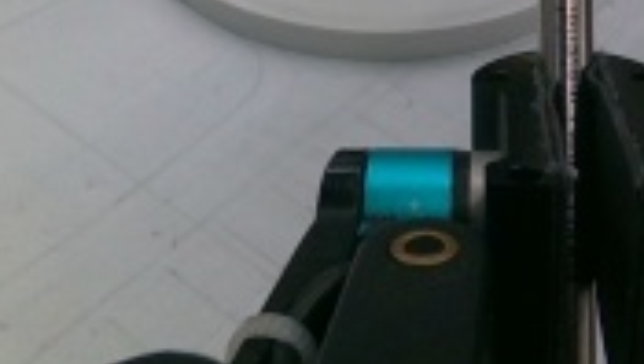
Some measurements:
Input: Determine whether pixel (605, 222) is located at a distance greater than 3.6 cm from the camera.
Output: yes
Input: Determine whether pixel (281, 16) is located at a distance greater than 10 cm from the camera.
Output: yes
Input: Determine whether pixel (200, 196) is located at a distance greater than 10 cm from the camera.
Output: yes
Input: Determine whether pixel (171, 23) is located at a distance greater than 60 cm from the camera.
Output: no
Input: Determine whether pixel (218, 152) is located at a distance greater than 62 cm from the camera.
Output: no
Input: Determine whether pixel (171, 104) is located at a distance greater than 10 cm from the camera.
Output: yes
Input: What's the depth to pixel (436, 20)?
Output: 28.5 cm
